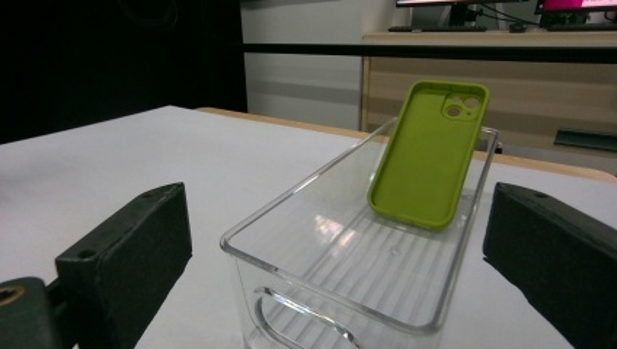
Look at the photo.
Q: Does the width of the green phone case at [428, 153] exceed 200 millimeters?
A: No.
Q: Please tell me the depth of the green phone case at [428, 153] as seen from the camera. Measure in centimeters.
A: Around 29.7 centimeters.
